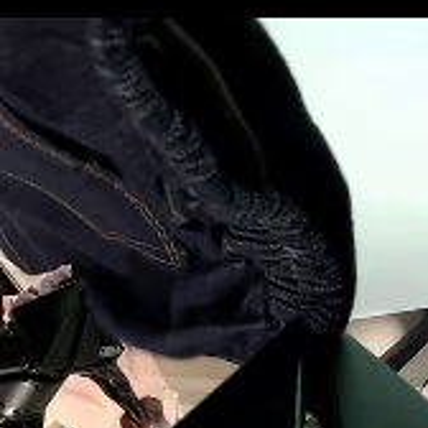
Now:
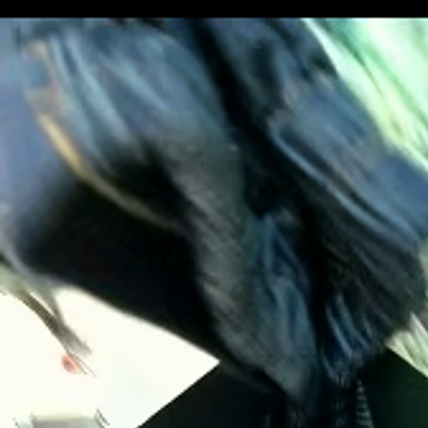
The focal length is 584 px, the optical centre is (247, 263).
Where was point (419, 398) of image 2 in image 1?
on the gripper
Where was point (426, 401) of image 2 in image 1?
on the gripper
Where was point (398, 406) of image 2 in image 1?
on the gripper
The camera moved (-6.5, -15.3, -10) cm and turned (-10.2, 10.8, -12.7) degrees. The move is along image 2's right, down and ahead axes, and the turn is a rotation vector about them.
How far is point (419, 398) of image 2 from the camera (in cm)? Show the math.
Same point in image 1: it moves with the camera, so can't triangulate
Depth ≈ 11.3 cm
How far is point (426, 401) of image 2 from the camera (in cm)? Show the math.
Same point in image 1: it moves with the camera, so can't triangulate
Depth ≈ 11.2 cm
